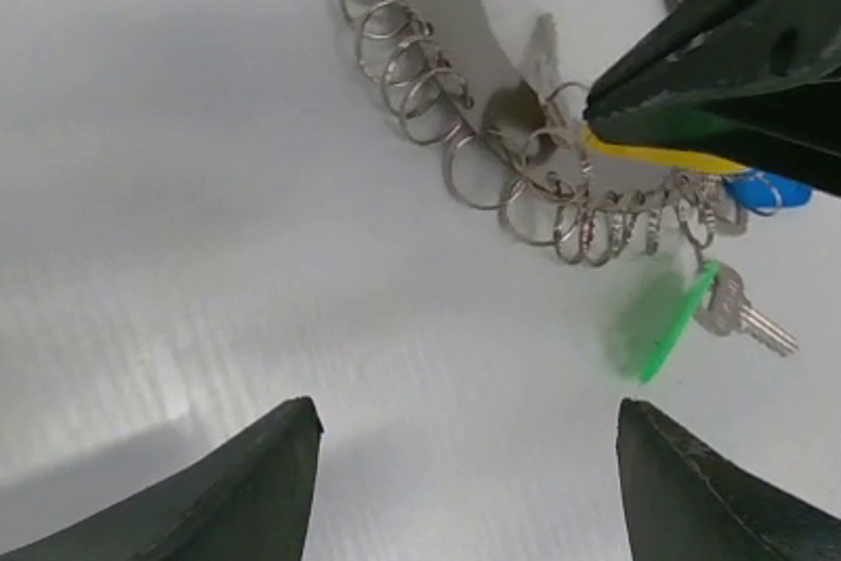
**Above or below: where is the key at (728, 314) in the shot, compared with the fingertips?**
above

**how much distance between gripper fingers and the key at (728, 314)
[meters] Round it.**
0.16

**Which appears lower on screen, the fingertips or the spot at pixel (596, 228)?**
the fingertips

